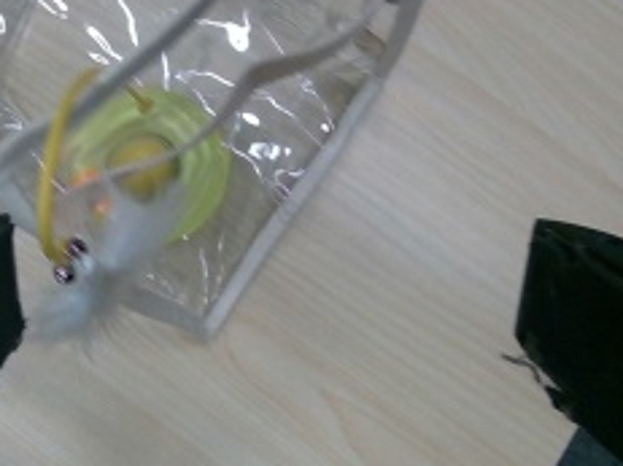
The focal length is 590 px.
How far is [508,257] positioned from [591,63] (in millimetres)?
147

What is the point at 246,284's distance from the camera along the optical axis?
0.354 m

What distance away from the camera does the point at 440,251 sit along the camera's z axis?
1.271ft

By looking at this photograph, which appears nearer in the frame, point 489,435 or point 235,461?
point 235,461

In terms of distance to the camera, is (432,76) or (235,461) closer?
(235,461)

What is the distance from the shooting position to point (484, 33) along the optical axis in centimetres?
40.9

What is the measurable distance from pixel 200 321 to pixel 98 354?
0.064 metres

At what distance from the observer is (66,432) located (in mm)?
327

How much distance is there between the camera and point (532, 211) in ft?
1.326

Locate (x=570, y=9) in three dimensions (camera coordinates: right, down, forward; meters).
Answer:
(0.174, -0.153, 0.424)

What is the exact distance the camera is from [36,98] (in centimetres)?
34.0

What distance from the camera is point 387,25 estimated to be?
1.290ft

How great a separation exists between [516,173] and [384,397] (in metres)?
0.167

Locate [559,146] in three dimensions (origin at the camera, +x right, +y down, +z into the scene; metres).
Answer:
(0.160, -0.057, 0.412)

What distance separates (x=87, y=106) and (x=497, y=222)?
0.980ft

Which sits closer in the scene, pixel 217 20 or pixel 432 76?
pixel 217 20

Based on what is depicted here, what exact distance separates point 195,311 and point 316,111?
0.146m

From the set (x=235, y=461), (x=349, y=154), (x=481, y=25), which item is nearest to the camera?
(x=235, y=461)

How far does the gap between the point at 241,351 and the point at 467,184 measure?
17.9 cm

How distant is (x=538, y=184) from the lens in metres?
0.406

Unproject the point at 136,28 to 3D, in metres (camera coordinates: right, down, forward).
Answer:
(-0.112, -0.131, 0.357)

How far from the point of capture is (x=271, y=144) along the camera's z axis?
0.366 metres

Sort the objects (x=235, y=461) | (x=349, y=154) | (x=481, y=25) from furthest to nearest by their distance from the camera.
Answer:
1. (x=481, y=25)
2. (x=349, y=154)
3. (x=235, y=461)
